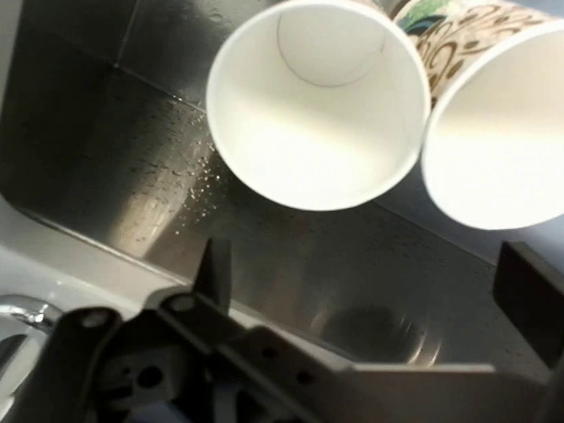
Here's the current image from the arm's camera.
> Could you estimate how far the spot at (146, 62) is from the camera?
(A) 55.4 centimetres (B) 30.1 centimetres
(B)
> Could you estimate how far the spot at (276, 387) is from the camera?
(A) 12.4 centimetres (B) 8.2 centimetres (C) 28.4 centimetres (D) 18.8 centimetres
(B)
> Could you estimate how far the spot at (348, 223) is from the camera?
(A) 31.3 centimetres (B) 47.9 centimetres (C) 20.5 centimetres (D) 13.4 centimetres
(A)
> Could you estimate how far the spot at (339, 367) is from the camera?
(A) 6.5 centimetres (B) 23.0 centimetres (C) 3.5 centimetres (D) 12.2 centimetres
(B)
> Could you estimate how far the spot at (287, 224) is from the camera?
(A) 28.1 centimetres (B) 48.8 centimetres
(A)
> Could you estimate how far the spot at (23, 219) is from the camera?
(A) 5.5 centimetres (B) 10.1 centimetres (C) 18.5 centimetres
(C)
